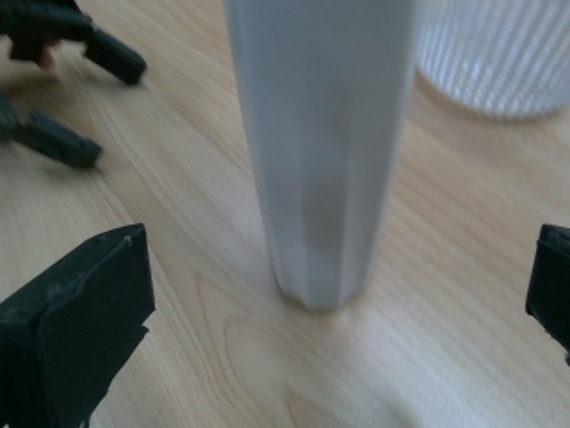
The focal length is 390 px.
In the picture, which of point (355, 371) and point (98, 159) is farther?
point (98, 159)

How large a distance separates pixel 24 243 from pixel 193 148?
0.108 metres

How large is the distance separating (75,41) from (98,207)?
0.127 metres

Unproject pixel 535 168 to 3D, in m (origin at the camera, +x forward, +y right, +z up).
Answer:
(0.218, 0.146, 0.027)

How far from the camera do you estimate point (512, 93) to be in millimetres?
223

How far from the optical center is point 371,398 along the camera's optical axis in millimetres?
158

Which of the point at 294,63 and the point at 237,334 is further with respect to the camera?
the point at 237,334

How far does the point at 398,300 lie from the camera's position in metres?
0.180

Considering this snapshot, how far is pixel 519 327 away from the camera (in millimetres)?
168

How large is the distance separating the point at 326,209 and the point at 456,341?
3.71 inches

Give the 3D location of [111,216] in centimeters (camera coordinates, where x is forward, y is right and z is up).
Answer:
(22.5, -9.9, -0.2)

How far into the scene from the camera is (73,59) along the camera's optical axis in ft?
1.058

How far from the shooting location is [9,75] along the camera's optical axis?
1.032ft

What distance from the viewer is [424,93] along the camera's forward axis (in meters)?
0.263

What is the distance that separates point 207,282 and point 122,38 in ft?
0.832

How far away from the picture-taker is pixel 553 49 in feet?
0.631

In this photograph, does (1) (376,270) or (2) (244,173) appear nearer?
(1) (376,270)
